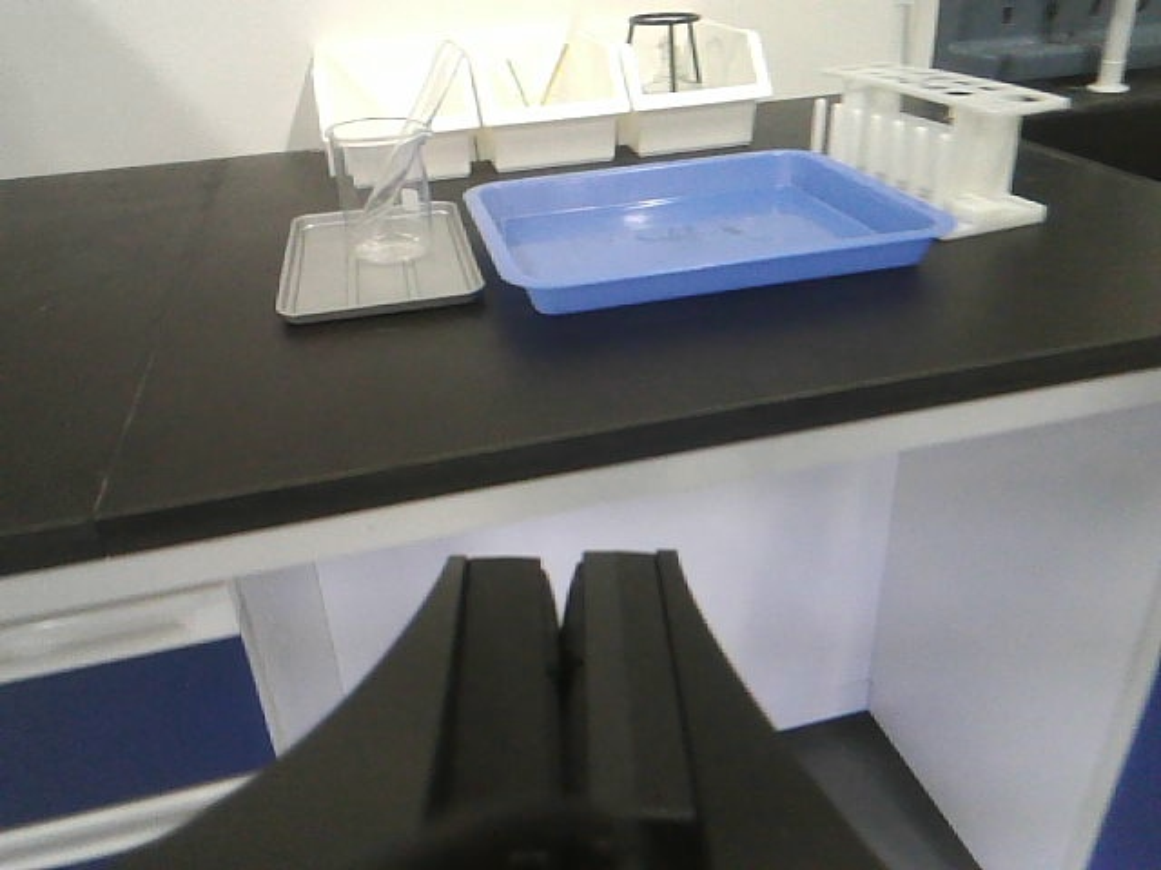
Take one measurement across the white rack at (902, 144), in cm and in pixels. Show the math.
Physical size ≈ 18.8 cm
Opposite edges: (813, 126), (1013, 168)
Size in the image = √((1013 - 813)² + (168 - 126)²) = 204 px
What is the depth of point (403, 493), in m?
0.468
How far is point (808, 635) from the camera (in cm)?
116.1
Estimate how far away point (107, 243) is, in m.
0.813
